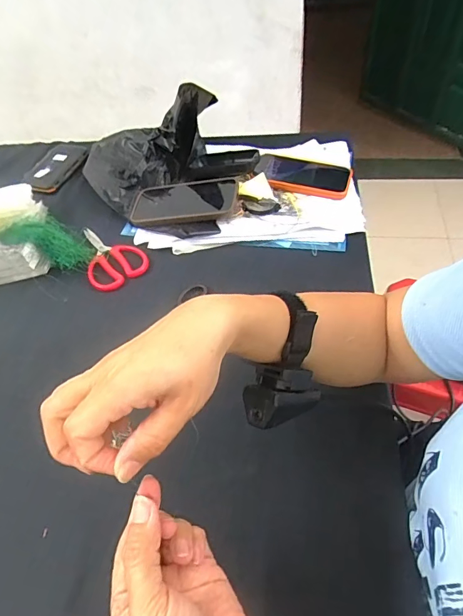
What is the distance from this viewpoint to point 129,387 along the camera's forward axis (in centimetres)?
24.5

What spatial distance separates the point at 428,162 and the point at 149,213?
1.64 meters

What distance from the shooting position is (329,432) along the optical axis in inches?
17.03

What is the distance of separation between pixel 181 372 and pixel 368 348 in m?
0.19

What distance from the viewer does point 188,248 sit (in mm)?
601

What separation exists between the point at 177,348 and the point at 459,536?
20.2 cm

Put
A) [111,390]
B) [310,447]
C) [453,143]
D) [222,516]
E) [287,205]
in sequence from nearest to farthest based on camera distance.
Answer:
[111,390], [222,516], [310,447], [287,205], [453,143]

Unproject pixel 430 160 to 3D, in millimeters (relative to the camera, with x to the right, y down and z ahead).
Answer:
(907, -675, 1922)

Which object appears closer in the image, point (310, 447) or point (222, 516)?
point (222, 516)

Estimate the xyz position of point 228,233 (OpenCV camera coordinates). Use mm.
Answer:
(-5, -108, 607)

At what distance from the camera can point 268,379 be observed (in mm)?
333

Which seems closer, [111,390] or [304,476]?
[111,390]

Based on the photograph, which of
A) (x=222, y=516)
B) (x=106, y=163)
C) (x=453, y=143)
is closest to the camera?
(x=222, y=516)

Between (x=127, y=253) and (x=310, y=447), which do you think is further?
(x=127, y=253)

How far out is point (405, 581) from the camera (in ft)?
1.22

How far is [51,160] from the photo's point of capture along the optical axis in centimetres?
75.8

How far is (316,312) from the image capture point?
33.8cm

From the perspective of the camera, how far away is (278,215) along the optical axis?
2.031 feet

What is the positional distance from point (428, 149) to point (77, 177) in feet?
5.79

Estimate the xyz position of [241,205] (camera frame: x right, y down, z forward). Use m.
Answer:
(0.016, -0.155, 0.634)

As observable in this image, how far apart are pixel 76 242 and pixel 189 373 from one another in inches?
16.40

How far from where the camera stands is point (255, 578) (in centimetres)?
35.8

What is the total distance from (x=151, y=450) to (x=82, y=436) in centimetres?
4.1
